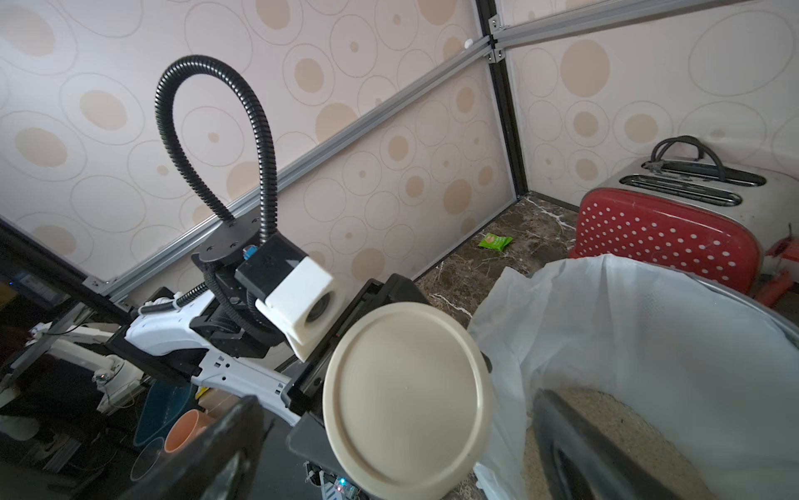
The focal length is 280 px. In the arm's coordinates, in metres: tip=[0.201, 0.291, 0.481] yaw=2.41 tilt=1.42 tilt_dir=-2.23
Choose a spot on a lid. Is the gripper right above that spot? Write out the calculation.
Lid: at (406, 400)
Spot straight below the gripper: (442, 459)
Error right in the image ≈ -0.011 m
Error up in the image ≈ 0.020 m
Image right, in the arm's axes = (cos(yaw), sin(yaw)) = (cos(2.41), sin(2.41)) = (-0.744, 0.668)
Image up, in the arm's axes = (-sin(yaw), cos(yaw)) = (-0.668, -0.744)
Move = error right × image right + error up × image up = -0.011 × (-0.744, 0.668) + 0.020 × (-0.668, -0.744) = (-0.005, -0.022) m
Target = tip + move = (0.201, 0.291) + (-0.005, -0.022) = (0.196, 0.269) m
Distance to move = √((-0.005)² + (-0.022)²) = 0.023 m
Lined up (within 0.02 m)? 0.023 ≥ 0.02, so no
